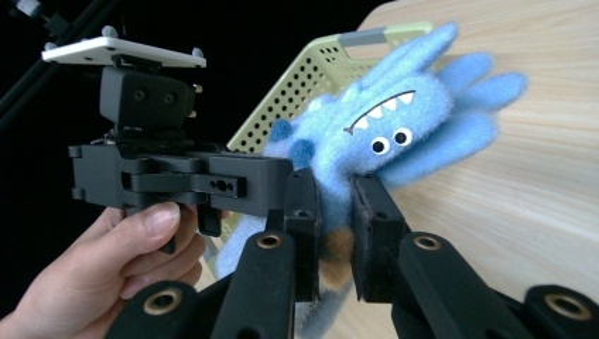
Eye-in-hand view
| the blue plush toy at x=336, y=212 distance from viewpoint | 92 mm. |
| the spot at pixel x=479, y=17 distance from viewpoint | 363 mm. |
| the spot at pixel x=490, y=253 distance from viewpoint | 215 mm. |
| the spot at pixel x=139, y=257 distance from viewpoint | 172 mm. |
